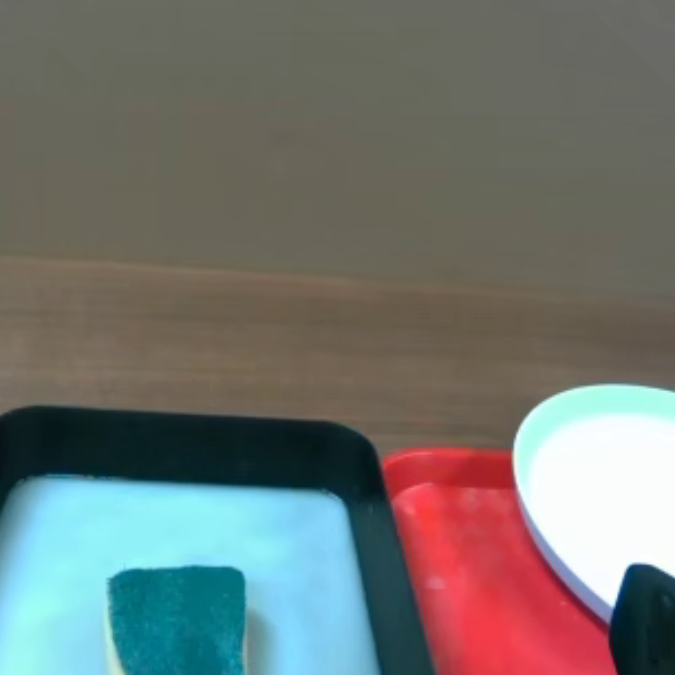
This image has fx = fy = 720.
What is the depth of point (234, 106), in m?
0.554
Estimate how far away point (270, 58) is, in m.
0.537
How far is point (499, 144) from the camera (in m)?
0.576
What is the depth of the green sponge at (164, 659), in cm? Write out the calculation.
Real size ≈ 4.2 cm
Opposite edges: (119, 662), (241, 656)
Size in the image = √((241 - 119)² + (662 - 656)²) = 122 px
Distance from the camera = focal length × real size / size in the image = 720 × 4.2 / 122 = 24.8 cm
